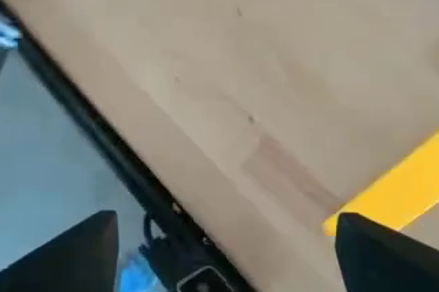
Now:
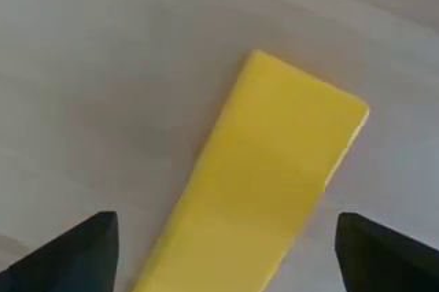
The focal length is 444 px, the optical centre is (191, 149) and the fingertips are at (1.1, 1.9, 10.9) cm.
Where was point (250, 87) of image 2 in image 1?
[431, 143]
